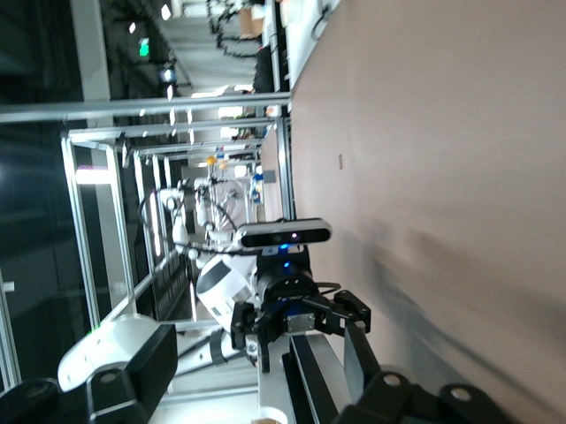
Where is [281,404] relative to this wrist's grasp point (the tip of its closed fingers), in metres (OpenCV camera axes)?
(0.008, 0.080, 0.085)

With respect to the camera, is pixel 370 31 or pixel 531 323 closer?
pixel 531 323

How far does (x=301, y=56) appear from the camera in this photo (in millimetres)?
1022

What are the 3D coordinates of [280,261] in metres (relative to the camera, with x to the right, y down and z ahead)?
(-0.005, 0.050, 0.363)

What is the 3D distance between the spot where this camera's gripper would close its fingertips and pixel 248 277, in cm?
26.0

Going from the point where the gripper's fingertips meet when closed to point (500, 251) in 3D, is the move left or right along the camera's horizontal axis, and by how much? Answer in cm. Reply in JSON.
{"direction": "right", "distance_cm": 17.4}

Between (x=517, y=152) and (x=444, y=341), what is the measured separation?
20.6 cm

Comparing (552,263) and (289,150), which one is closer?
(552,263)

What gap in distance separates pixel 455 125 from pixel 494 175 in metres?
0.06

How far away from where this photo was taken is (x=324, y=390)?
0.22 metres

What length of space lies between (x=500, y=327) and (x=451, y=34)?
0.807ft

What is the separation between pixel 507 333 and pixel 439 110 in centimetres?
20.1

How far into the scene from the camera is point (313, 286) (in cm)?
33.4

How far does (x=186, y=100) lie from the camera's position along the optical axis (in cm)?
119.4

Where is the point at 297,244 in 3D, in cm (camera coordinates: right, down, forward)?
(1.3, 3.2, 36.0)

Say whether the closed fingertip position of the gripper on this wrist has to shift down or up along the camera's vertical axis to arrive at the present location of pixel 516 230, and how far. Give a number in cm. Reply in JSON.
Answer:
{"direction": "up", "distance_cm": 4.7}

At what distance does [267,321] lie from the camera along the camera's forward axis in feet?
1.00

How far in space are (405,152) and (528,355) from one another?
9.29 inches

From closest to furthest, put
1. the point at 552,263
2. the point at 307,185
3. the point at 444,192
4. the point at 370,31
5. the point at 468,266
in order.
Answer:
the point at 552,263 < the point at 468,266 < the point at 444,192 < the point at 370,31 < the point at 307,185

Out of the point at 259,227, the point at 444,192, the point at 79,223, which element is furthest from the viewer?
the point at 79,223

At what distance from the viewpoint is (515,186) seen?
23.7 centimetres

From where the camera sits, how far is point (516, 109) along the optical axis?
23.0 cm

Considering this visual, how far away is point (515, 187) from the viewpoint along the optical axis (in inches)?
9.33

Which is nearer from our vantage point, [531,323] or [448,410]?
[448,410]

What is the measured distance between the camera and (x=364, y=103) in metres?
0.52

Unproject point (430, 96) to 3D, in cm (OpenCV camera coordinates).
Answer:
(14.2, -11.5, 33.4)

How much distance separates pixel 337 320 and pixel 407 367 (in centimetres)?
20.7
